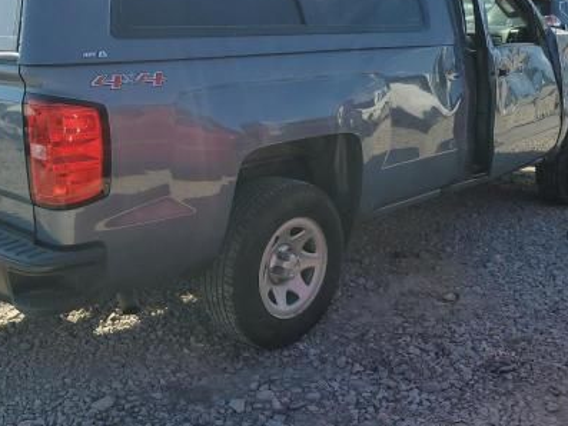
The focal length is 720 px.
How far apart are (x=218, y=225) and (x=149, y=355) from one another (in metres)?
0.87

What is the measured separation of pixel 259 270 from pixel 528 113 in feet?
8.93

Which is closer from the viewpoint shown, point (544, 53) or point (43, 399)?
point (43, 399)

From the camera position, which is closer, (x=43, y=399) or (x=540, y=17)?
(x=43, y=399)

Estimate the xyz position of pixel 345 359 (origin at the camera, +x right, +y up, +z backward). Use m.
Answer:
(0.29, -0.71, -3.54)

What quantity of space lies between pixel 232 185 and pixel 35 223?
2.78ft

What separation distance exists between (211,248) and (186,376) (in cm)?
67

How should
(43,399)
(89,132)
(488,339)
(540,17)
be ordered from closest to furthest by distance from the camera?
1. (89,132)
2. (43,399)
3. (488,339)
4. (540,17)

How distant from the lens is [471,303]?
4.20 meters

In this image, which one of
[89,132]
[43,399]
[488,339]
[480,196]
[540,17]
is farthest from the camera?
[480,196]

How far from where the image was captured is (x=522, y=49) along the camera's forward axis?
5.05 metres

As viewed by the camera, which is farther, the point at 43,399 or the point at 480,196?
the point at 480,196

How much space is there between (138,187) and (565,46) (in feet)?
13.5

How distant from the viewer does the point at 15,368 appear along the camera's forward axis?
3.39 m

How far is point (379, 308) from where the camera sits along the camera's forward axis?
13.5 ft

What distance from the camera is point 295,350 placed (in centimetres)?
361

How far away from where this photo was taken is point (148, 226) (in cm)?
283

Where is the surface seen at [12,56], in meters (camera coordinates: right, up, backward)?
(-1.00, 0.57, -2.55)

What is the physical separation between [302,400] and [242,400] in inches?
10.3

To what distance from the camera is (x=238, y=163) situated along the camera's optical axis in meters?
3.08

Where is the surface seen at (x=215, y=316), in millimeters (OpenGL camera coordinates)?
(-324, -486, -3383)

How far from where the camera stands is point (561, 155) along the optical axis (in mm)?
5873

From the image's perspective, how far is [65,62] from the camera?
253 centimetres
